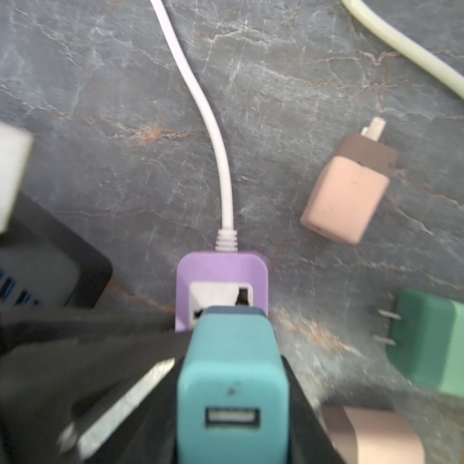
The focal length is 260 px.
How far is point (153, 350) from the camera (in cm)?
11.0
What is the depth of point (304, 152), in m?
0.165
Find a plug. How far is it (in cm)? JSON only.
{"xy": [232, 386], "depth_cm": 5.8}
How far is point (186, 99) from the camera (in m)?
0.177
